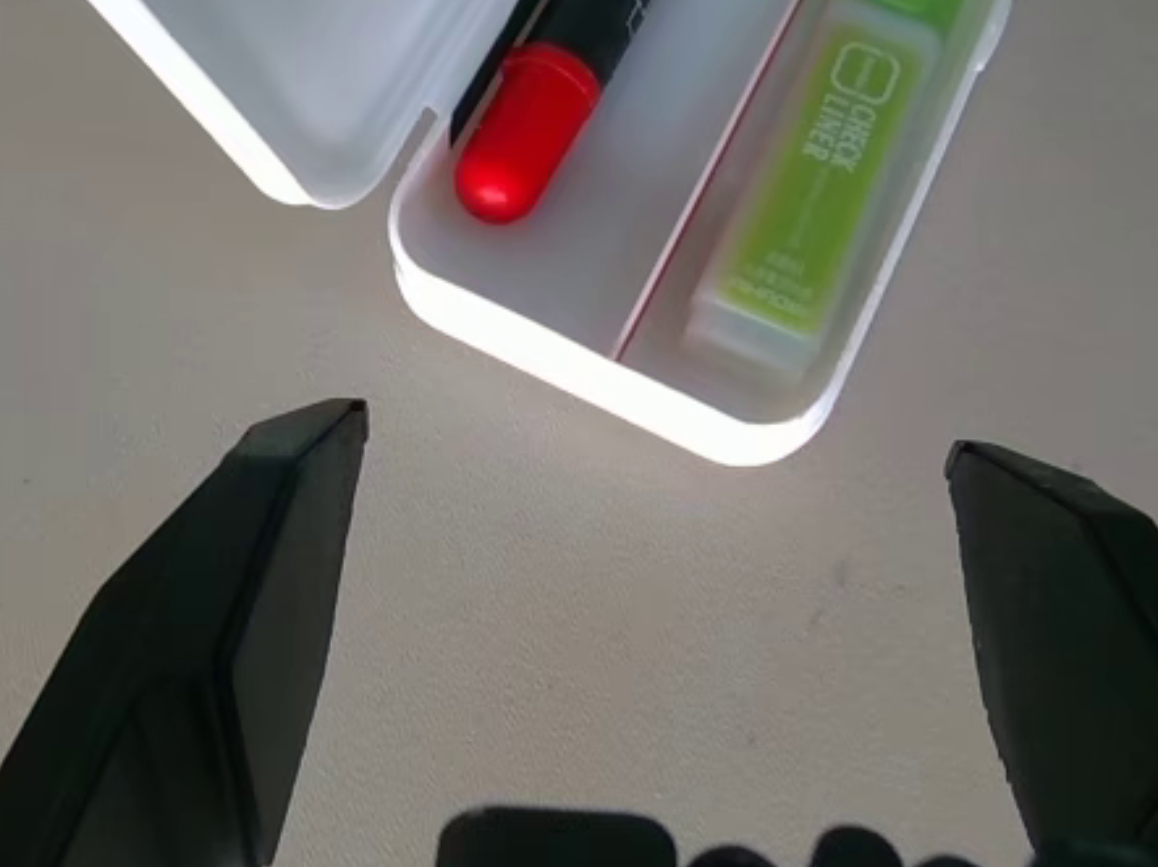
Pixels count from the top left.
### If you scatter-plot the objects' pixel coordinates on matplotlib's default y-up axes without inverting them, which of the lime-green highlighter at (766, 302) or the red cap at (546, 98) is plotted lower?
the red cap

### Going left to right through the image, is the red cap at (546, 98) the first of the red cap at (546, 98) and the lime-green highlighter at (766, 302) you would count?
yes

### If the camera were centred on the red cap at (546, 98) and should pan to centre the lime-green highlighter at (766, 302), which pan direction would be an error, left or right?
left

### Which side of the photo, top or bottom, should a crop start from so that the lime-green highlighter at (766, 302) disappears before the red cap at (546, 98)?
bottom

